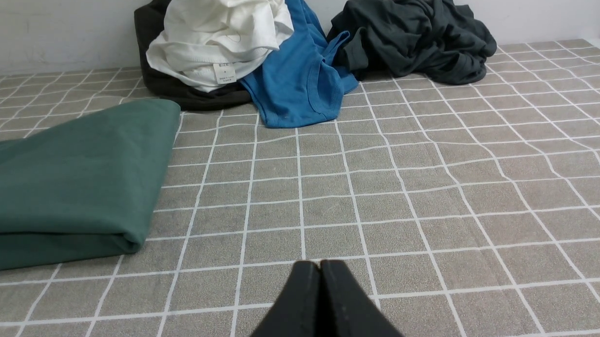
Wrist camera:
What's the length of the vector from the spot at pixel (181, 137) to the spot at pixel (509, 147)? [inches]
14.2 in
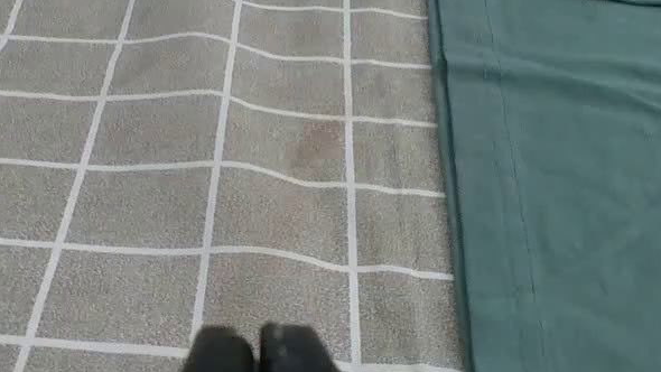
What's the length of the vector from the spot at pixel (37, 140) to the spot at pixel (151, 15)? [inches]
3.7 in
